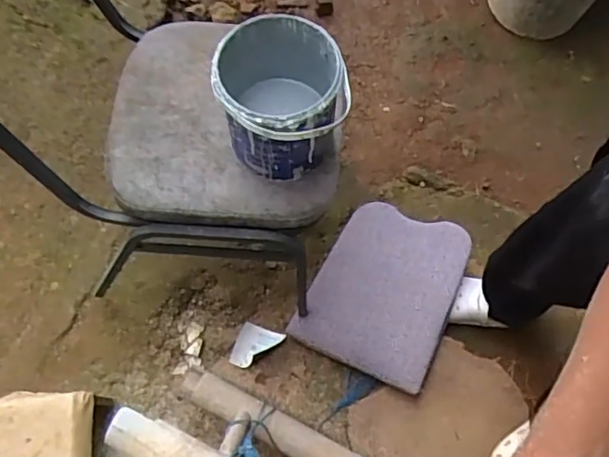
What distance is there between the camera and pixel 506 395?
46.69 inches

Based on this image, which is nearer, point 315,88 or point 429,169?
point 315,88

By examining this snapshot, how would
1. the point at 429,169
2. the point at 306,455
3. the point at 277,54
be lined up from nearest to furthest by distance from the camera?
the point at 277,54, the point at 306,455, the point at 429,169

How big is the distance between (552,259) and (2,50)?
1.391 meters

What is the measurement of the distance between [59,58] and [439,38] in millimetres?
1014

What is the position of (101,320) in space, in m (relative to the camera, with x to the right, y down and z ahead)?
(-0.449, 0.204, 1.256)

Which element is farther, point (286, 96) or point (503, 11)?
point (503, 11)

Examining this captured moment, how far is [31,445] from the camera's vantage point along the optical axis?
996mm

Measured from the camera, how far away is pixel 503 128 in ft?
4.887

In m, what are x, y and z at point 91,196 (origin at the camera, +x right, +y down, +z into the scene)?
(-0.507, -0.075, 1.351)

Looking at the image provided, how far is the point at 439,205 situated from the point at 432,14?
59.0 centimetres

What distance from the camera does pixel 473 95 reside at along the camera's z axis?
4.942ft

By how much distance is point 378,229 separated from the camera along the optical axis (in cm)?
131.2

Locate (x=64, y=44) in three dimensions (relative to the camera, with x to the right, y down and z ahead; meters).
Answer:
(-0.614, -0.470, 1.454)

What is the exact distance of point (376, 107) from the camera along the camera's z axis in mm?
1519

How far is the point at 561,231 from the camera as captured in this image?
2.585 feet

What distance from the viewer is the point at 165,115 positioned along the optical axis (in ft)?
3.212

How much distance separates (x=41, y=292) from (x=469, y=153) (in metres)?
1.088

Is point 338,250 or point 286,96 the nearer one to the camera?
point 286,96

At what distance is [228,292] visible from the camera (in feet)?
4.334

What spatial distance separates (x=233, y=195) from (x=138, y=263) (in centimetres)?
47.3

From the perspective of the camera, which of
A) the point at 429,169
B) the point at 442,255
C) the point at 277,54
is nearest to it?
the point at 277,54

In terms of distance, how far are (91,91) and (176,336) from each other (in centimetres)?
65.1
